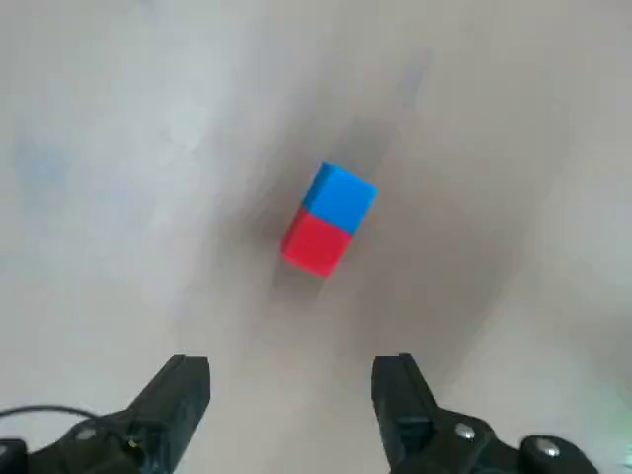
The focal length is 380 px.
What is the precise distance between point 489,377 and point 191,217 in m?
0.300

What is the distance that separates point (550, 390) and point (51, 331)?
43.9 centimetres

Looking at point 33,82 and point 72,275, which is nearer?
point 33,82

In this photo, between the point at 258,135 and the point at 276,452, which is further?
the point at 276,452

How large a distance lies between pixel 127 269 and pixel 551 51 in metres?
0.352

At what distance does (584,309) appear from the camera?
35.6 cm

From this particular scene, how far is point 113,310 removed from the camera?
0.274 metres

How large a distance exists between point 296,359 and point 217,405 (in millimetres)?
74

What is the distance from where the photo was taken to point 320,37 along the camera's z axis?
0.255 m

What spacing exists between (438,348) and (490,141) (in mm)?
179

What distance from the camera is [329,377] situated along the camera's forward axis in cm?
32.2

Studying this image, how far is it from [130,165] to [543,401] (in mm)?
424

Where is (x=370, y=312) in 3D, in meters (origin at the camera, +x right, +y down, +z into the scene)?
(0.043, 0.059, 0.314)

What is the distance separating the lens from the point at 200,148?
0.258 meters

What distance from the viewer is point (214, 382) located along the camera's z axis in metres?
0.304

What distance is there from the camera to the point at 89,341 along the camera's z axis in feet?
0.907

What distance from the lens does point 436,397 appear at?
1.146 feet

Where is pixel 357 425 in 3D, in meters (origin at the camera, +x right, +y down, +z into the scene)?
(0.035, 0.165, 0.340)

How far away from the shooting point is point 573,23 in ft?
0.931

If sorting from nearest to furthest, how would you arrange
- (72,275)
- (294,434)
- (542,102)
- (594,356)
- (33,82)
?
(33,82), (72,275), (542,102), (294,434), (594,356)

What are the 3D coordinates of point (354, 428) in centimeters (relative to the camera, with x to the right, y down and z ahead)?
(3.1, 16.7, 34.0)

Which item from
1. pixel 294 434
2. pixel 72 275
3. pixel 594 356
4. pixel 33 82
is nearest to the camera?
pixel 33 82

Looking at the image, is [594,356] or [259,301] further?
[594,356]
